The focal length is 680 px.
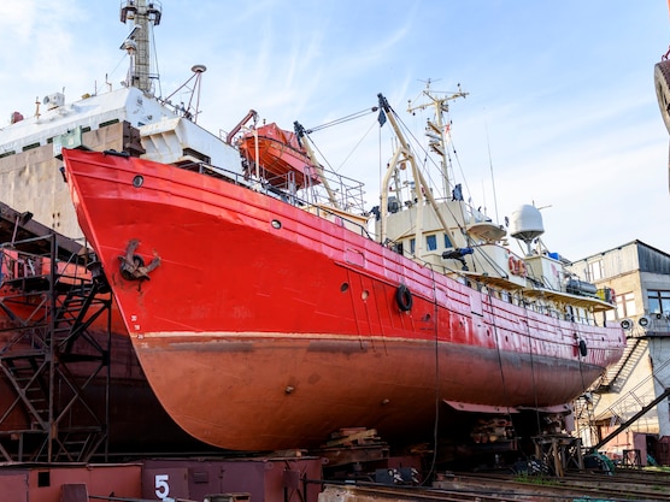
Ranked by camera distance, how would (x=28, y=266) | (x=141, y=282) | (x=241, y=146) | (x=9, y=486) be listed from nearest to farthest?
(x=9, y=486), (x=141, y=282), (x=28, y=266), (x=241, y=146)

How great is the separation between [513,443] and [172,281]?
1053 centimetres

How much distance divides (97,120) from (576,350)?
18849 mm

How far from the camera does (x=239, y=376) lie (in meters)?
11.7

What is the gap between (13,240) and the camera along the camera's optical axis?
14.2 metres

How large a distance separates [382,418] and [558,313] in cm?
1326

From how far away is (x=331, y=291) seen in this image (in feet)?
42.9

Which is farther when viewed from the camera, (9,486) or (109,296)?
(109,296)

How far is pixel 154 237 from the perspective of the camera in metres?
11.4

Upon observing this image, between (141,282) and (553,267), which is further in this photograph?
(553,267)

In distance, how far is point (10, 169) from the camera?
70.0 ft

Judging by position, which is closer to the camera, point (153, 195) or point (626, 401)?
point (153, 195)

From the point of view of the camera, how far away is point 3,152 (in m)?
22.3

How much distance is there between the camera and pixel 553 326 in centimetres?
2371

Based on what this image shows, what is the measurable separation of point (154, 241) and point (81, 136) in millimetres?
10556

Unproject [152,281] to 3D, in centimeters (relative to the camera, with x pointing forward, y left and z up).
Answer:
(1134, 306, -51)

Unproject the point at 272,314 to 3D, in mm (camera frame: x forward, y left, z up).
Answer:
(12182, 1114, -1146)

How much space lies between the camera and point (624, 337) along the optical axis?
107ft

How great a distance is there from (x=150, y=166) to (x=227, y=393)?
13.4ft

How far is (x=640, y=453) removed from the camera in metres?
22.4

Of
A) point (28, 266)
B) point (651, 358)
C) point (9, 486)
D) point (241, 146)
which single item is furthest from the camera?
point (651, 358)

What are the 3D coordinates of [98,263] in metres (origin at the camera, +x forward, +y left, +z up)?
(12.27, 4.30, -0.22)

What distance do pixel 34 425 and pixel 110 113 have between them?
39.6ft
